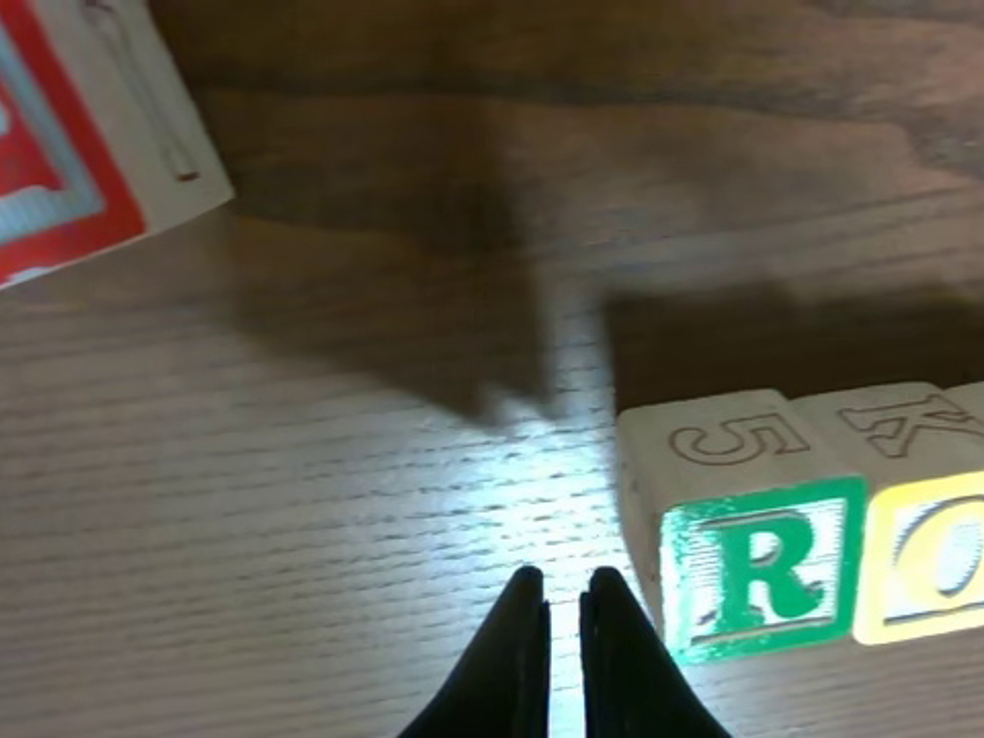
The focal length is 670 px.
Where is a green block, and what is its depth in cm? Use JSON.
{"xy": [763, 546], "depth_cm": 9.6}
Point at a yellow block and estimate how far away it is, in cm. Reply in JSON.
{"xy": [958, 529], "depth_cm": 10.0}
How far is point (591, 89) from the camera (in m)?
0.099
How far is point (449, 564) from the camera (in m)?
0.126
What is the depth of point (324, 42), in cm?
9.2
